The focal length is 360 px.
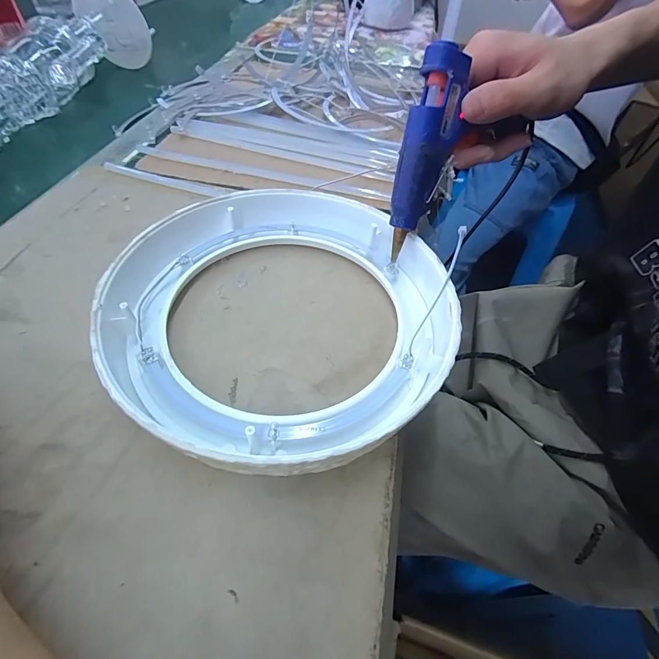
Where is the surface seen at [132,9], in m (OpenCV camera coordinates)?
(-0.279, -0.454, 0.509)

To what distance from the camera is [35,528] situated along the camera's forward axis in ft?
0.539

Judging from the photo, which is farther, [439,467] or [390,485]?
[439,467]

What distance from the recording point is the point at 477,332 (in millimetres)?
359

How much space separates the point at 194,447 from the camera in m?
0.160

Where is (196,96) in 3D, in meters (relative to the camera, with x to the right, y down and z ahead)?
(-0.170, -0.298, 0.459)

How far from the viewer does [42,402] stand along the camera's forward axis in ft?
0.666

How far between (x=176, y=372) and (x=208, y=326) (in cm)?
4.4

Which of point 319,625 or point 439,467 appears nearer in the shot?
point 319,625

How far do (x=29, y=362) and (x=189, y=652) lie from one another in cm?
18.2

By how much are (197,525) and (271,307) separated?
143 mm

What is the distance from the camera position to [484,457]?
0.275m

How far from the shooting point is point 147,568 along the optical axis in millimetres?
157

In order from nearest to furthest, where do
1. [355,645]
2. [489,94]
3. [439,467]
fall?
[355,645] < [489,94] < [439,467]

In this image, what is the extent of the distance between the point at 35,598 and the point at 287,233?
254mm

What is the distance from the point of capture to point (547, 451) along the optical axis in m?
0.292

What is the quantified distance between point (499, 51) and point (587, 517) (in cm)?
33.1

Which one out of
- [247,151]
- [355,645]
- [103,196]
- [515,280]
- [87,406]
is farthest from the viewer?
[515,280]

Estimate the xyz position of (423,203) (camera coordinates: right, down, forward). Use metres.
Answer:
(0.066, -0.088, 0.249)

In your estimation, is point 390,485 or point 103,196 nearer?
point 390,485

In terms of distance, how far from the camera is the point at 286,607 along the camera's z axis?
15.4 centimetres

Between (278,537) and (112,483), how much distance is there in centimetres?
8.7

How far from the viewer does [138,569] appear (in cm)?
15.7
